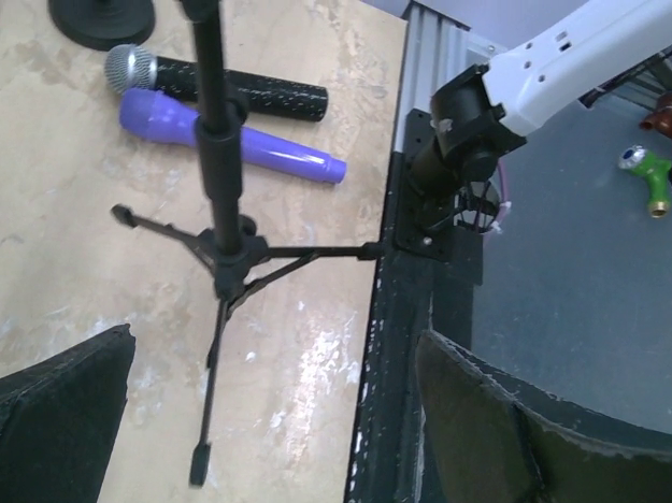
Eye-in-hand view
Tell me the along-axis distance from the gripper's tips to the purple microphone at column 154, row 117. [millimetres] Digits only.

309

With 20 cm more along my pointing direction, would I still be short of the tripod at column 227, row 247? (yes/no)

No.

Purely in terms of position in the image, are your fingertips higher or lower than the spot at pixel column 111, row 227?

Lower.

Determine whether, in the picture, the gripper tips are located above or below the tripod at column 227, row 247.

Below.

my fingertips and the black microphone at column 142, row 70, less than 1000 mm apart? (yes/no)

Yes.

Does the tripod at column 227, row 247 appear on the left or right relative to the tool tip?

left

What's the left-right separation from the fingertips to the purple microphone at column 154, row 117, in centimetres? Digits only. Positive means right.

-12.8

